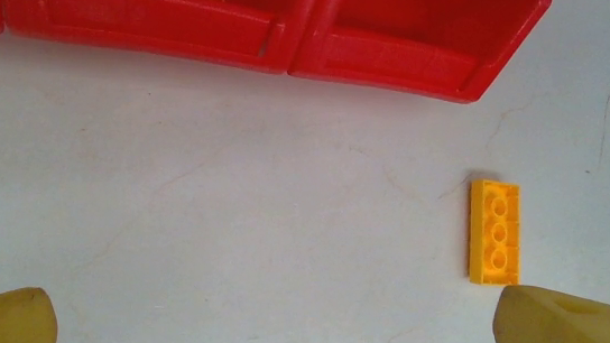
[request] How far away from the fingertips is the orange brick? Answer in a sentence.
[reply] I estimate 9.4 inches.
